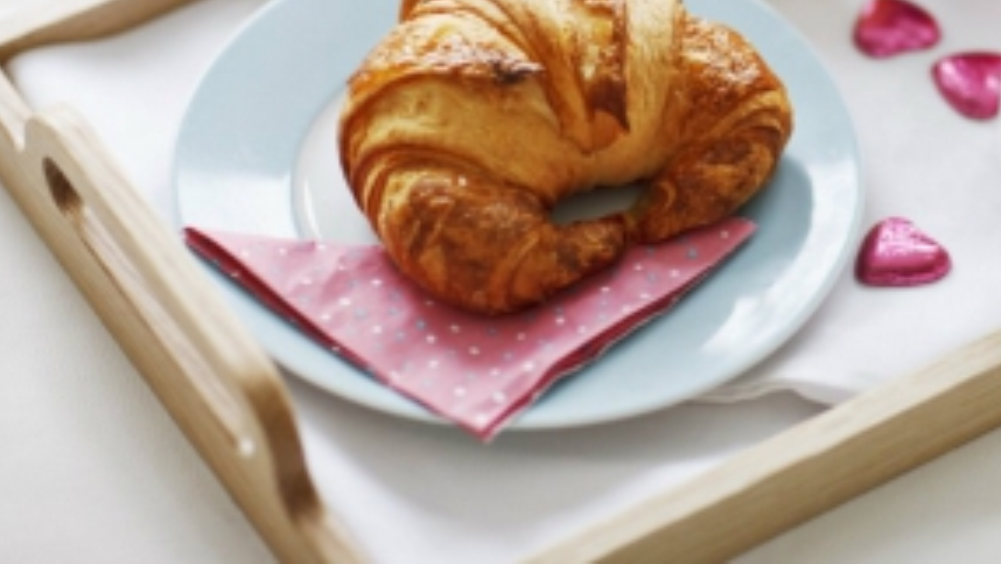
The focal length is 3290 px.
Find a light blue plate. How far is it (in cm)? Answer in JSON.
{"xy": [309, 197], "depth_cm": 109.8}
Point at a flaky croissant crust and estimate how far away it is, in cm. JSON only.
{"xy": [547, 120], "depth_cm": 106.1}
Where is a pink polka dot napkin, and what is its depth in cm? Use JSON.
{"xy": [460, 338], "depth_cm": 104.4}
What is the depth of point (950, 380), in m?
1.05
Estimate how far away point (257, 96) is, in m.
1.12
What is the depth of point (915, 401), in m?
1.04
